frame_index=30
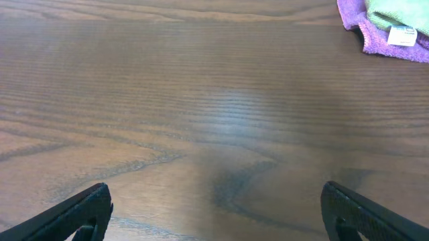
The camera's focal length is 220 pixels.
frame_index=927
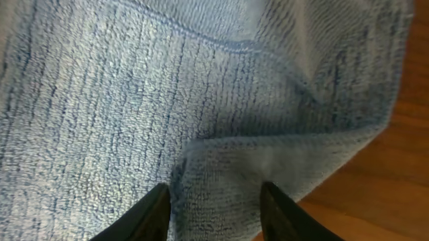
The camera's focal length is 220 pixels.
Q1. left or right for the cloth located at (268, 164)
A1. right

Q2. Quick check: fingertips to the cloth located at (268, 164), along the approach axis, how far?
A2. roughly 0.4 inches

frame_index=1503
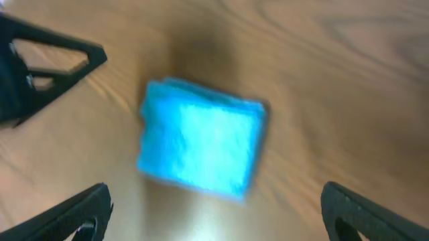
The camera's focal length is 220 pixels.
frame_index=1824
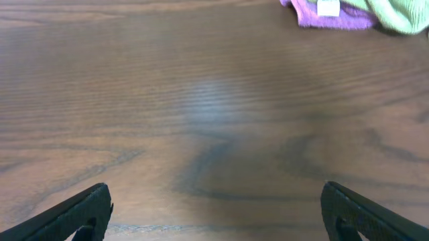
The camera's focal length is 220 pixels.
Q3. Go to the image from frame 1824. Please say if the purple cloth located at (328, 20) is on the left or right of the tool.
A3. right

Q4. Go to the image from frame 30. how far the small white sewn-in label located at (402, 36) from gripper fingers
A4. roughly 9.9 inches

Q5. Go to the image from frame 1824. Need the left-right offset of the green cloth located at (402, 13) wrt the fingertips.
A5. right: 7.3 inches

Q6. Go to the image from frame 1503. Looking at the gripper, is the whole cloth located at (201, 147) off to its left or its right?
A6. left

